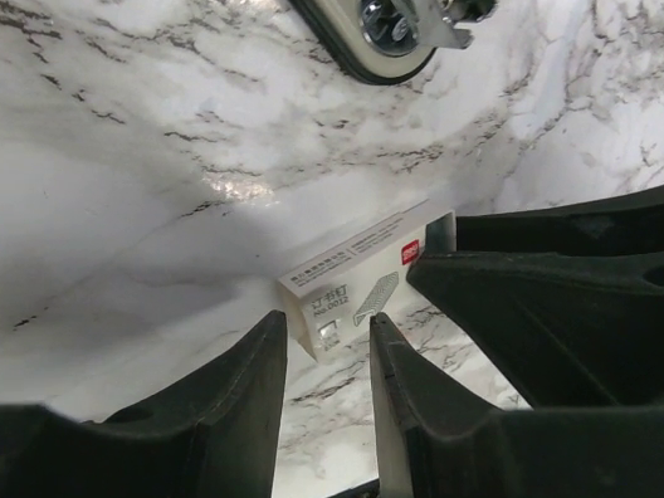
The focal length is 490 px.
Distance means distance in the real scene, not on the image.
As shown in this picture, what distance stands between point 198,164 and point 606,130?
214mm

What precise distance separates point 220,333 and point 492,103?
134 millimetres

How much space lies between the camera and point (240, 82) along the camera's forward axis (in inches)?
5.22

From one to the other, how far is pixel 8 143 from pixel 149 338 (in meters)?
0.065

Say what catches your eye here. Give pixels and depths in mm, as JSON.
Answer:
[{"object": "small white staple box", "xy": [352, 286], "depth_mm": 165}]

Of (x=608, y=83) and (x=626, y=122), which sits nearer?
(x=608, y=83)

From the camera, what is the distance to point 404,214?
18.5 centimetres

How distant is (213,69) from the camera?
0.127 meters

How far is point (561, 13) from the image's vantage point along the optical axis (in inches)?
7.61

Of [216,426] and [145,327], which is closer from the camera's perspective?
[216,426]

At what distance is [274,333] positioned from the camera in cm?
12.5

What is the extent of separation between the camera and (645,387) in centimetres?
13.4

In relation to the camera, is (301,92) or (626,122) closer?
(301,92)

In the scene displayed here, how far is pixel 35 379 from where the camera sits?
0.436ft

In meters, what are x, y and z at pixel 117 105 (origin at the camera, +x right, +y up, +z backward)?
(-0.051, 0.034, -0.118)

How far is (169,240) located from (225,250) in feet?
0.058

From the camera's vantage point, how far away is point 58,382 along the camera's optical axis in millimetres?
137

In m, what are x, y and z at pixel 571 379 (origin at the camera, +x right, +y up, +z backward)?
(0.076, -0.042, -0.153)
